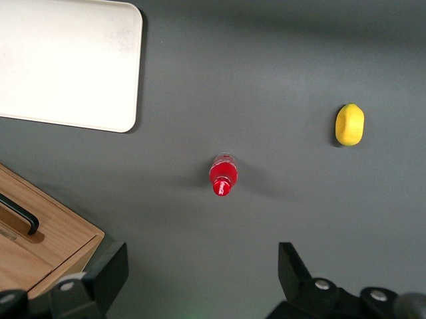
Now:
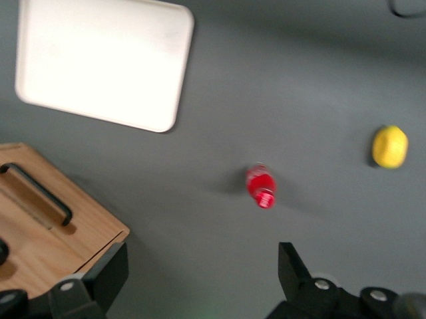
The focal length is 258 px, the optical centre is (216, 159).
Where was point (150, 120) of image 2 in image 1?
[112, 121]
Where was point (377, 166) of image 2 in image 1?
[340, 145]
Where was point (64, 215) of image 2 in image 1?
[29, 224]
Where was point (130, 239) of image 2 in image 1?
[106, 242]
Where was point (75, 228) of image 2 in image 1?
[43, 236]
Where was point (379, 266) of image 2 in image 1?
[353, 243]
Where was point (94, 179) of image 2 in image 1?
[63, 186]
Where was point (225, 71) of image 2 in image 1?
[181, 65]
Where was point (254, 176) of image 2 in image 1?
[215, 165]
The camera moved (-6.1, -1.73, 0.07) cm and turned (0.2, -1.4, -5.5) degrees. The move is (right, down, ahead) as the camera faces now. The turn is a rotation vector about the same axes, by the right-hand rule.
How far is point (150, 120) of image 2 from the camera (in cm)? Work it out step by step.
Match in image 1: (112, 121)
Lens distortion: small
Without the rotation = (112, 121) rotated by (-0.2, 1.4, 5.5) degrees = (123, 113)
Parallax in x = 123 − 150 = -27 px
Pixels from centre = 123 − 216 = -93 px
Depth = (focal length × move right − pixels from centre × move ahead) ÷ parallax = (258 × (-6.1) − (-93) × 0.07) ÷ (-27) = (-1573.8 − (-6.51)) ÷ (-27) = -1567.29 ÷ (-27) = 58.0 cm
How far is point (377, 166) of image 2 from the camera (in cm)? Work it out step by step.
Match in image 1: (340, 145)
Lens distortion: small
Without the rotation = (340, 145) rotated by (-0.2, 1.4, 5.5) degrees = (349, 158)
Parallax in x = 349 − 377 = -28 px
Pixels from centre = 349 − 216 = 133 px
Depth = (focal length × move right − pixels from centre × move ahead) ÷ parallax = (258 × (-6.1) − 133 × 0.07) ÷ (-28) = (-1573.8 − 9.31) ÷ (-28) = -1583.11 ÷ (-28) = 56.5 cm
